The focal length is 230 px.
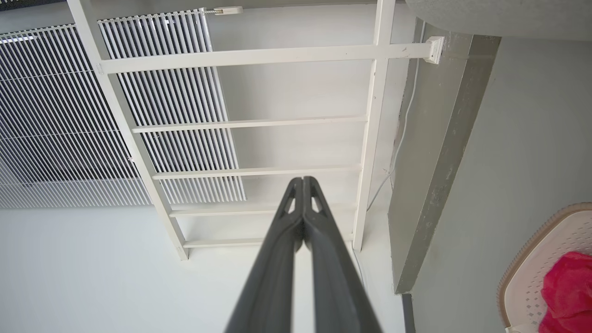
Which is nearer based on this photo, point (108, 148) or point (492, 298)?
point (492, 298)

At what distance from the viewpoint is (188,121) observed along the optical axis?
80.9cm

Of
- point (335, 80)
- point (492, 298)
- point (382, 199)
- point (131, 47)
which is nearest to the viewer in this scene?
point (492, 298)

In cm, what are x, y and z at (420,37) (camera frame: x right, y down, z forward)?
(41.1, -42.3, 72.9)

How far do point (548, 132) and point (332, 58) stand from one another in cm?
51.3

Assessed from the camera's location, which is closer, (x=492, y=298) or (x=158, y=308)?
(x=492, y=298)

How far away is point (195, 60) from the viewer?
657 millimetres

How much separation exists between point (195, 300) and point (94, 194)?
78.3cm

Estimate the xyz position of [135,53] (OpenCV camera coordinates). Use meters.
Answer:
(-0.527, -0.370, 0.724)

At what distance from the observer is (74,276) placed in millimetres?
1090

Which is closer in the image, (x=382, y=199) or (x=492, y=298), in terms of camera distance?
(x=492, y=298)

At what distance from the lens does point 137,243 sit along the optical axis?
1.132 metres

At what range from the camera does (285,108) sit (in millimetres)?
976

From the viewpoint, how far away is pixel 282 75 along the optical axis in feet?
2.978

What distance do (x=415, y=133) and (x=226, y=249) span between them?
3.177 ft

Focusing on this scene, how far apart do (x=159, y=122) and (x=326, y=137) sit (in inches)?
26.62

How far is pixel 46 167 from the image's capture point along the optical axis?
3.535ft

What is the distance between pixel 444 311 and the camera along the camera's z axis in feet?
2.529

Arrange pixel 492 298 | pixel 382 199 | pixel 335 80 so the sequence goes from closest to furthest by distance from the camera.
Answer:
pixel 492 298
pixel 335 80
pixel 382 199

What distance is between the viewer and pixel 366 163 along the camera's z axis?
823 millimetres

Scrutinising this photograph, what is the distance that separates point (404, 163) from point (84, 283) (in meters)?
1.612

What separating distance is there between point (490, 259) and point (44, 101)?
1680 millimetres

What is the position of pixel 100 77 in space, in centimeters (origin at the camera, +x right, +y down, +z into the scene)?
(-60.3, -27.5, 67.2)
